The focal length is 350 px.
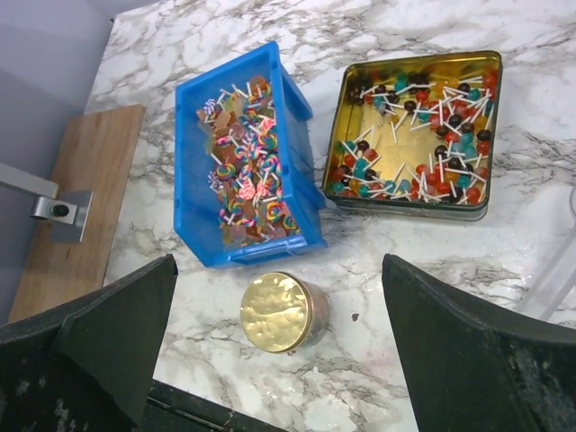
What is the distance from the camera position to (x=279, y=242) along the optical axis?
40.1 cm

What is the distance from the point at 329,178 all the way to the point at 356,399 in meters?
0.25

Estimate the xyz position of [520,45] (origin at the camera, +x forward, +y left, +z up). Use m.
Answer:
(0.401, -0.264, 0.199)

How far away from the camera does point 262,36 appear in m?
0.58

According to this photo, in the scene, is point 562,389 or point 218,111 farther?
point 218,111

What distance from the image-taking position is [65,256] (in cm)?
63.2

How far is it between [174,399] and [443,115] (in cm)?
49.9

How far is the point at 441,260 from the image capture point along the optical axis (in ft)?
1.23

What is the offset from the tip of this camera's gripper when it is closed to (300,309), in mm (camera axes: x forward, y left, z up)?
(210, -15, -73)

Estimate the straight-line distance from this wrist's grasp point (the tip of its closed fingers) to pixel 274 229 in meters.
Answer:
0.28

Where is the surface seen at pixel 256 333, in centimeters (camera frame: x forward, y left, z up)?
(37.4, 3.7, -12.2)

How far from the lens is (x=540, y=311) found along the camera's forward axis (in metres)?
0.33

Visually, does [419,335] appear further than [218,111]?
No

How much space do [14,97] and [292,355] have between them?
70.5cm

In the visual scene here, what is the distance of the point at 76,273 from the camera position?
607 mm

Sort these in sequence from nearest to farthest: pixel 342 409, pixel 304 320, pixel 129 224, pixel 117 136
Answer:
pixel 304 320, pixel 342 409, pixel 129 224, pixel 117 136

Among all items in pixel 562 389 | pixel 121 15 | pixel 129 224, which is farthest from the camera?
pixel 121 15

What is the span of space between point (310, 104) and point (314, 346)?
1.062 feet

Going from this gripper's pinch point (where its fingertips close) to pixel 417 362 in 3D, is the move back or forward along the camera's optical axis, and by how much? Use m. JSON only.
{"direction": "back", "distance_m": 0.040}

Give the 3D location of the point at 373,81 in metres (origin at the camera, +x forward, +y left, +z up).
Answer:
(0.451, -0.107, 0.176)

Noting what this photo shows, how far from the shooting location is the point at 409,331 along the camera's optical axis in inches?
4.51

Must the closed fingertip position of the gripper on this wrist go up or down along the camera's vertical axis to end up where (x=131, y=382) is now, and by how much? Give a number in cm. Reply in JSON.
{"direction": "down", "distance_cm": 3.1}

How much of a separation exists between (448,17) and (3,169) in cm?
64.2

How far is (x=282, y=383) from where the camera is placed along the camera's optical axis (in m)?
0.41

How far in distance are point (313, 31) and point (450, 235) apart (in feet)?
1.22

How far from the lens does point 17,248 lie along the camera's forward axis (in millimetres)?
690
